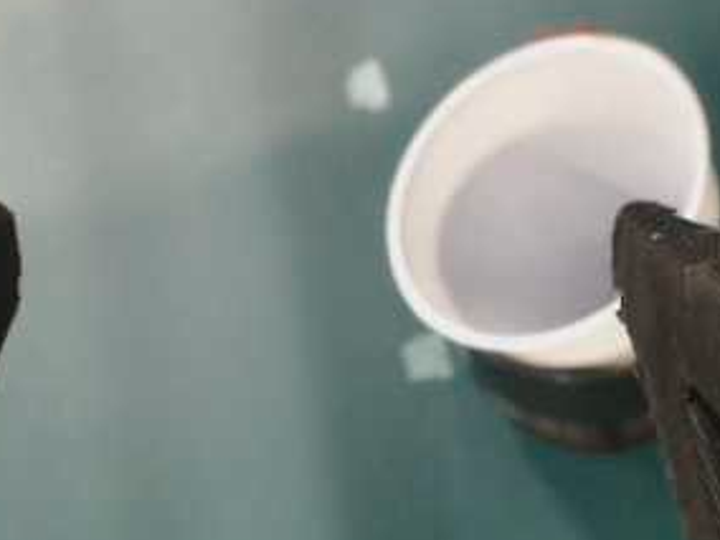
What's the range from the camera to pixel x=356, y=323? No need to be exact.
46 centimetres
What margin of depth does pixel x=295, y=204 have over the paper cup seen at x=548, y=204? No need to be exact.
7 centimetres
the depth at pixel x=186, y=191? No need to be exact.
49 centimetres
Is pixel x=90, y=145 nearer the camera than pixel x=389, y=498 is? Yes or no?
no
Looking at this photo, what's the depth of pixel x=262, y=505? No need to be exact.
44 centimetres
Let me know the depth of pixel x=460, y=404. No need to be exact.
44 centimetres
Pixel x=295, y=204 and the paper cup seen at x=548, y=204: distance? No need to be exact.
10 centimetres
